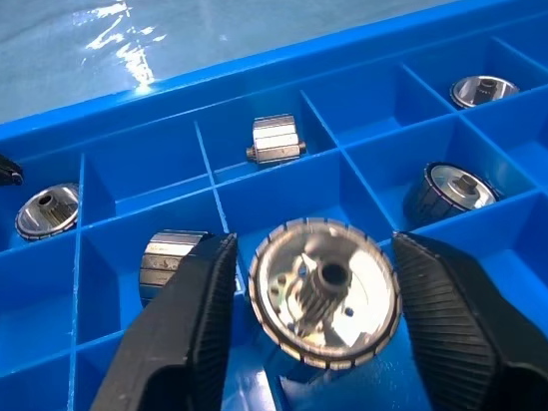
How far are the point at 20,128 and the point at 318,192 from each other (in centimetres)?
13.0

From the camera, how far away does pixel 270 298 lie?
0.315 ft

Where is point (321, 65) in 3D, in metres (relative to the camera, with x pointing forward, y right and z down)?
(0.185, 0.023, -0.066)

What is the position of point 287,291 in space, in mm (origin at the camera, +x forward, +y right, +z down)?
(98, 4, 21)

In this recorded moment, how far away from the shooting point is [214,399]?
0.07m

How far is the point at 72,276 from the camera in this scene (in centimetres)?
16.6

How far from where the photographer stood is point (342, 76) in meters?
0.19

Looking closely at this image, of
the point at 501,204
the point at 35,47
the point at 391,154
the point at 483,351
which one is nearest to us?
the point at 483,351

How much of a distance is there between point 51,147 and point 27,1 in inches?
16.09

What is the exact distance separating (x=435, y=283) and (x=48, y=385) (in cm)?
12.5

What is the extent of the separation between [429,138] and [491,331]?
5.07 inches

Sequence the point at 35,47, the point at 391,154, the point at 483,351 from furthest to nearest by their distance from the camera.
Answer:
1. the point at 35,47
2. the point at 391,154
3. the point at 483,351

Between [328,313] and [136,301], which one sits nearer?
[328,313]

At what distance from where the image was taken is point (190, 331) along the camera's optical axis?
6.5 centimetres

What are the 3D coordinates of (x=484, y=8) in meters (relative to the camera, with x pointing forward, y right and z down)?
(0.189, 0.103, -0.096)

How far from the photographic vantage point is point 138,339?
65 millimetres

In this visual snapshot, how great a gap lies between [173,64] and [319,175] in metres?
0.22

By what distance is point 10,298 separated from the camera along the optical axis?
165 mm

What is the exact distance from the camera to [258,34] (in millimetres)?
343

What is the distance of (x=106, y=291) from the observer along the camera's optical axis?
15.7cm

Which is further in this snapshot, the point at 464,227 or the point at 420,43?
the point at 420,43

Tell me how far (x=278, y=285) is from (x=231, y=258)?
0.01 m

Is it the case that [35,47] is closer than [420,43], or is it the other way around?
[420,43]
